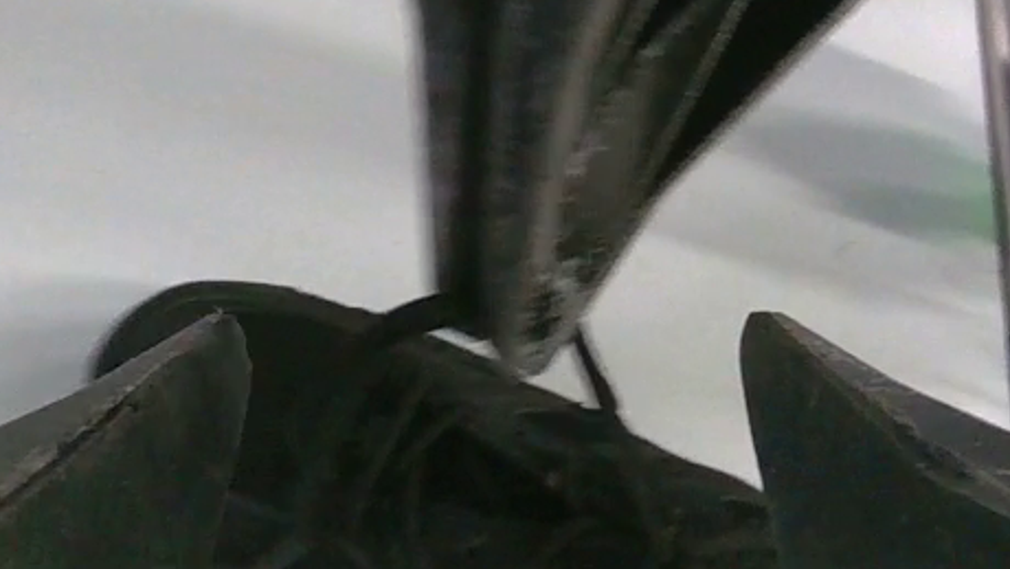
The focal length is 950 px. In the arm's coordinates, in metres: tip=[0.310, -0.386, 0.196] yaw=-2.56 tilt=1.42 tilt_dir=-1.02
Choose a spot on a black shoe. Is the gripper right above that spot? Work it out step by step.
Black shoe: at (468, 541)
Where the gripper would land: (482, 331)
Offset right in the image ≈ 0.018 m
Offset up in the image ≈ -0.009 m
Image right, in the arm's axes = (cos(yaw), sin(yaw)) = (cos(-2.56), sin(-2.56)) = (-0.836, -0.549)
Image up, in the arm's axes = (-sin(yaw), cos(yaw)) = (0.549, -0.836)
Move = offset right · image right + offset up · image up = 0.018 · (-0.836, -0.549) + (-0.009) · (0.549, -0.836) = (-0.020, -0.002) m
Goal = tip + move = (0.310, -0.386) + (-0.020, -0.002) = (0.290, -0.388) m
Length of the move = √((-0.020)² + (-0.002)²) = 0.02010 m
Lined up (within 0.02 m)? 0.02010 ≥ 0.02, so no
